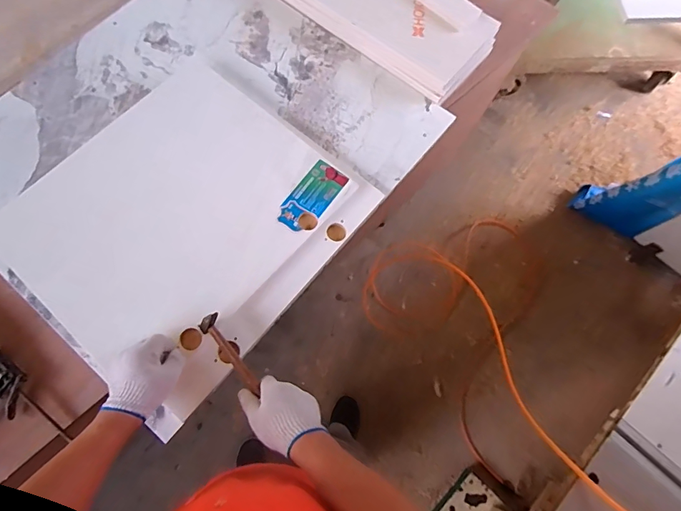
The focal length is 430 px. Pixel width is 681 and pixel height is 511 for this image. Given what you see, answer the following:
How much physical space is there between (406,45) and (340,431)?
1.193 meters

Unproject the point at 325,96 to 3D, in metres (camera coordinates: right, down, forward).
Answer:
(-0.034, -0.349, 0.941)

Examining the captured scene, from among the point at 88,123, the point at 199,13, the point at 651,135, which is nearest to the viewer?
the point at 88,123

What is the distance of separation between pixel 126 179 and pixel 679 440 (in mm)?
1141

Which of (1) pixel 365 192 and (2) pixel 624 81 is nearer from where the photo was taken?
(1) pixel 365 192

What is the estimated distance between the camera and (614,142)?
7.456 ft

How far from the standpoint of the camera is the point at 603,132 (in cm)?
228.5

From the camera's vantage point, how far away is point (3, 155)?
31.76 inches

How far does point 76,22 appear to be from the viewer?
110.1 centimetres

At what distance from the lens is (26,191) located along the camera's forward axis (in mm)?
778

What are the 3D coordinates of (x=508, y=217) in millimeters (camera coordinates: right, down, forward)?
(696, -160, 1878)

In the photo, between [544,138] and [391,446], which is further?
[544,138]

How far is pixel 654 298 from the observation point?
5.922ft

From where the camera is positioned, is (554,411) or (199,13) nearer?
(199,13)

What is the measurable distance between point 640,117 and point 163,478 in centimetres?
263.0

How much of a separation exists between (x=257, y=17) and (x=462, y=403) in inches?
55.44

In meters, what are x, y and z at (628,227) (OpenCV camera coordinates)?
(1.134, -0.109, 1.827)

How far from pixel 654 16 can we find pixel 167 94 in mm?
1285

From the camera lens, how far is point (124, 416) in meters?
0.555

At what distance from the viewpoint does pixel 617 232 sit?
1.864 m

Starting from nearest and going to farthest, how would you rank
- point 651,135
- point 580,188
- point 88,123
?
point 88,123 → point 580,188 → point 651,135

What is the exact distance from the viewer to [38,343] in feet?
2.372

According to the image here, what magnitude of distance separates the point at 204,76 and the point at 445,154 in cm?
100.1
